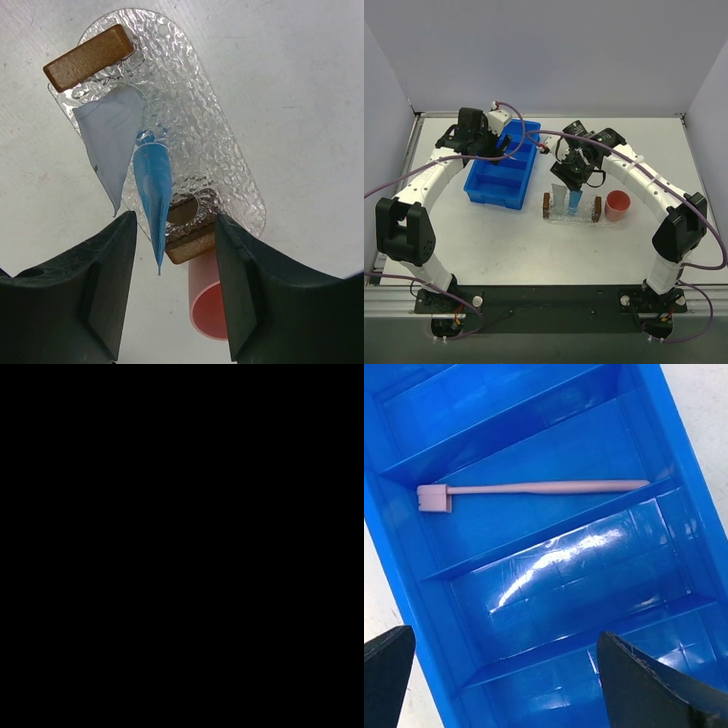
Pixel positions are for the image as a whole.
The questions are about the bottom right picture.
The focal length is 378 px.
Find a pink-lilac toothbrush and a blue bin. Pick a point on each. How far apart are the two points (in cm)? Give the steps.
Pink-lilac toothbrush: at (538, 488), depth ≈ 29.1 cm
Blue bin: at (595, 581), depth ≈ 29.9 cm
Difference in the image plane ≈ 8.5 cm
Depth difference = 29.9 - 29.1 = 0.8 cm
Distance = sqrt(difference in the image plane^2 + depth difference^2) = sqrt(8.5^2 + 0.8^2) = 8.5 cm
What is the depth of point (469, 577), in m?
0.316
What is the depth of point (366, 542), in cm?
33.9
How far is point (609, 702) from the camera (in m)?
0.128
